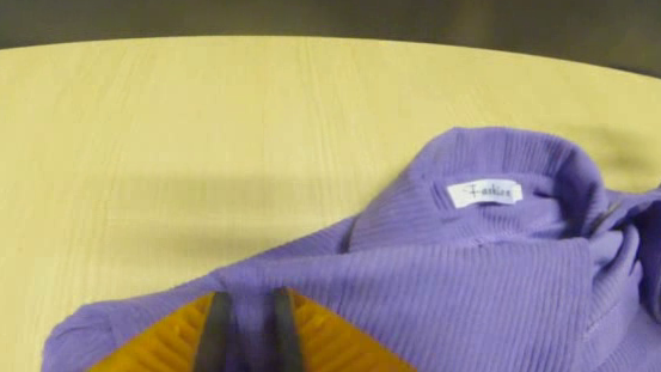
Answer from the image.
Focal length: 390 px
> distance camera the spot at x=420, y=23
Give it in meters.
0.285 meters
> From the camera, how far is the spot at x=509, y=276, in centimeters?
15.9 centimeters
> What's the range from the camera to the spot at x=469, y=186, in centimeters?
20.5 centimeters
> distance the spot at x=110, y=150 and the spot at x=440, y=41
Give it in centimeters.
28.2 centimeters
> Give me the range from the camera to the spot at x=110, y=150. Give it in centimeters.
20.2 centimeters
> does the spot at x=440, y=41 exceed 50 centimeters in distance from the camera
No
